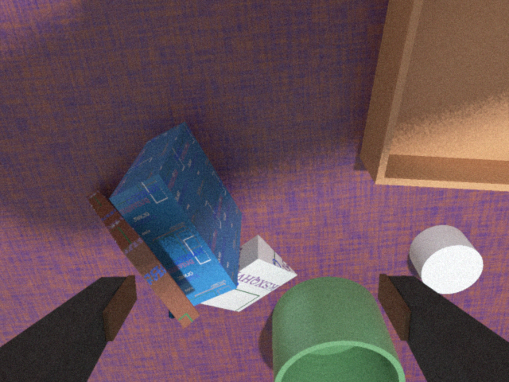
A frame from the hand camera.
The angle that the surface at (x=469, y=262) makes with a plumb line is 90 deg.
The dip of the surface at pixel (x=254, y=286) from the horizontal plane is 32 deg.
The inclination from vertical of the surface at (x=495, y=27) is 90 deg.
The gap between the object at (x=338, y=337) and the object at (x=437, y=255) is 1.9 inches.
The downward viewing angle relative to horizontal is 63 deg.
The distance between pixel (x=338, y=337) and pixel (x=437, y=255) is 4.2 inches.
